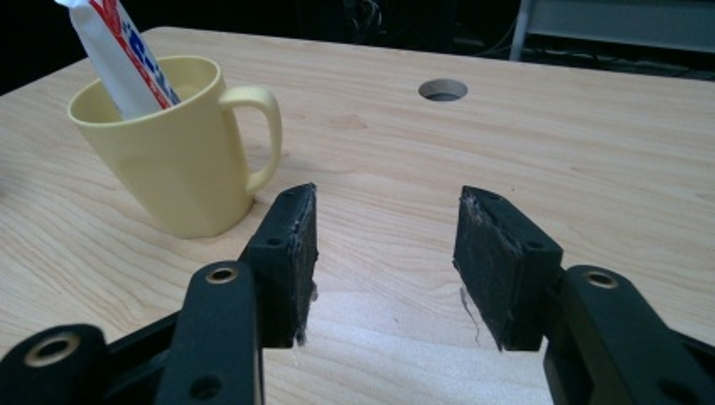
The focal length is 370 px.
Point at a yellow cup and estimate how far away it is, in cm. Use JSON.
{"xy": [172, 154], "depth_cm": 20.4}
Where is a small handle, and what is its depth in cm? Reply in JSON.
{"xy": [248, 97], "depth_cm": 21.4}
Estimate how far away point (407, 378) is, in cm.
17.9
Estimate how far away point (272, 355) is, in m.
0.193
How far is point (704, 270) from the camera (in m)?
0.203
